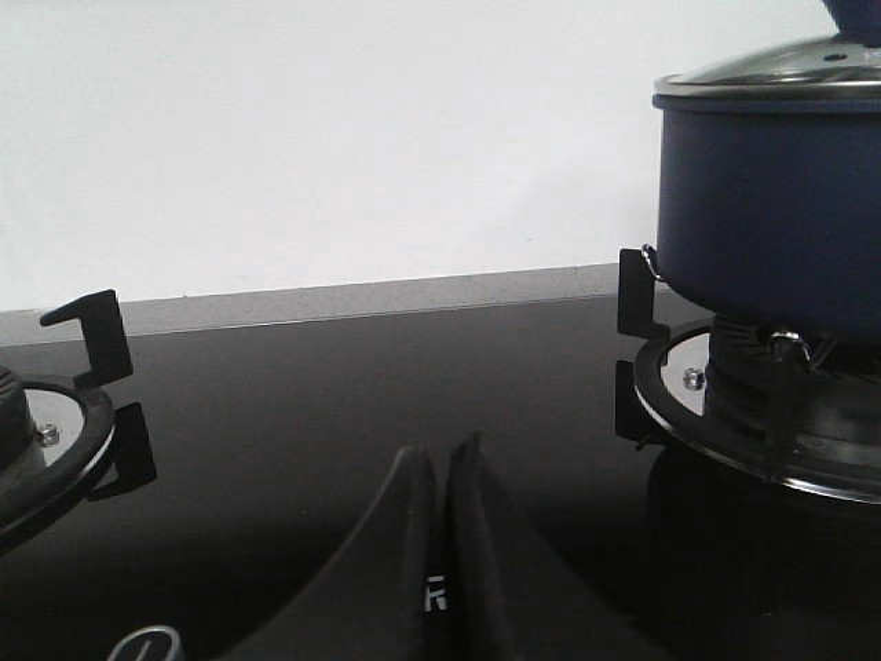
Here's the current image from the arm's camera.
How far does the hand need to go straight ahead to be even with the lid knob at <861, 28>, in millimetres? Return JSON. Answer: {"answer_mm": 191}
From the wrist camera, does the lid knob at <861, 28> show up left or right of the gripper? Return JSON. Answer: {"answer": "right"}
